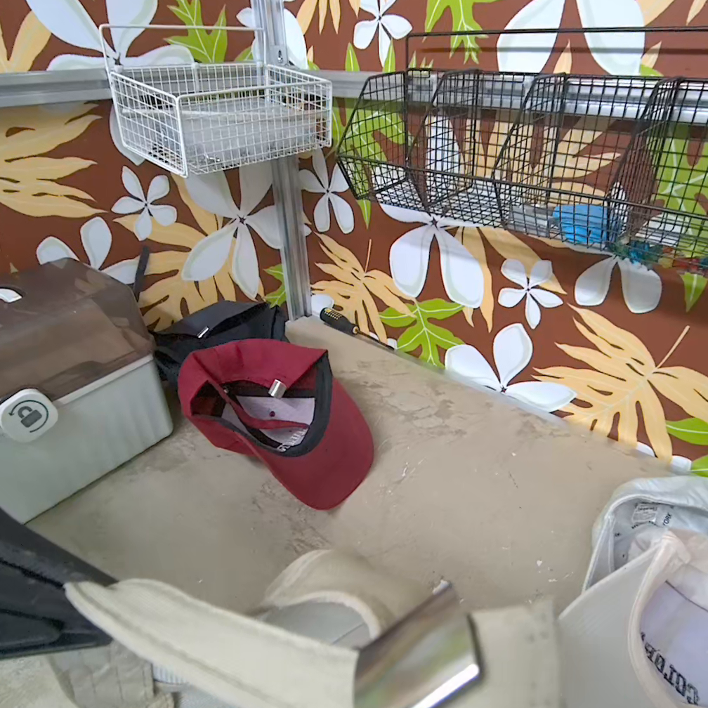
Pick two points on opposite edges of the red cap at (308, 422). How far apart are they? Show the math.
Physical size ≈ 25.7 cm
Endpoints: (196, 351), (371, 463)
Size in the image = √((371 − 196)² + (463 − 351)²) = 208 px
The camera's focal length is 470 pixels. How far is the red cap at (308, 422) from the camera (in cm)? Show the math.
Distance from the camera = focal length × physical size ÷ size in the image = 470 × 25.7 ÷ 208 = 58.1 cm
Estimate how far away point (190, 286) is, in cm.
83.1
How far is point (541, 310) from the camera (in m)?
0.686
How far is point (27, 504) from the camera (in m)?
0.557
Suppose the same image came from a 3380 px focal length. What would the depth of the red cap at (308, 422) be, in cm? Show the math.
Distance from the camera = focal length × physical size ÷ size in the image = 3380 × 25.7 ÷ 208 = 417.6 cm
